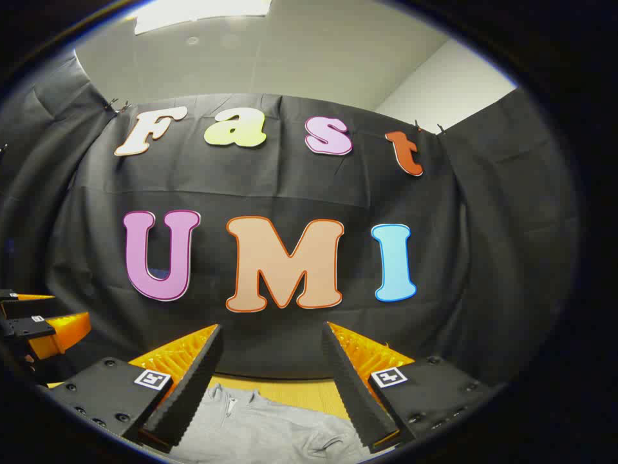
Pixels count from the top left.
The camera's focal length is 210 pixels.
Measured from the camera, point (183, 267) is 50.3 cm away.
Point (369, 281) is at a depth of 63.3 cm.
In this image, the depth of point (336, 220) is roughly 63.1 cm.
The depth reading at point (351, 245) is 63.9 cm.
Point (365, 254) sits 64.7 cm from the camera.
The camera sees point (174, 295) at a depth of 48.9 cm.
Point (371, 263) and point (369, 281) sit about 6.6 cm from each other.
